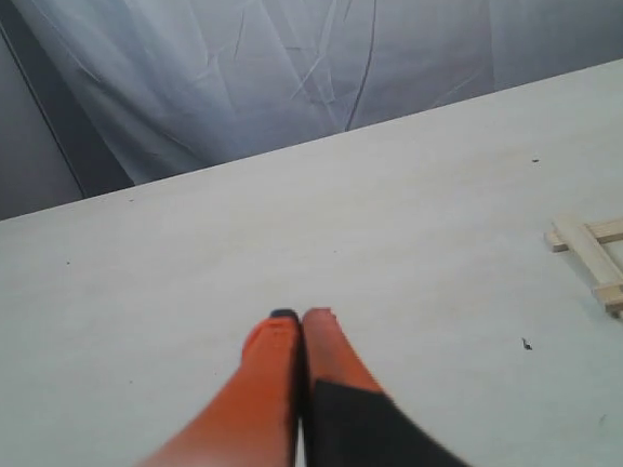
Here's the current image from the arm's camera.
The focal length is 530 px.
Comparing how far the spot at pixel (412, 428) and the spot at pixel (10, 234) are from the camera, the nearer is the spot at pixel (412, 428).
In camera coordinates, the spot at pixel (169, 80) has a depth of 81 centimetres.
Of the spot at pixel (539, 110) and the spot at pixel (259, 11), the lower depth value goes to the spot at pixel (539, 110).
The photo places the spot at pixel (262, 348) at a depth of 10 centimetres.
distance from the spot at pixel (598, 285) to the spot at pixel (412, 428) is roughly 33 centimetres
The actual distance between the spot at pixel (259, 11) and the spot at pixel (10, 234) is close to 44 centimetres.
The camera sees the spot at pixel (598, 285) at a depth of 36 centimetres.
In the real scene, the spot at pixel (262, 348) and the spot at pixel (539, 110) are separated by 62 centimetres, point to point.
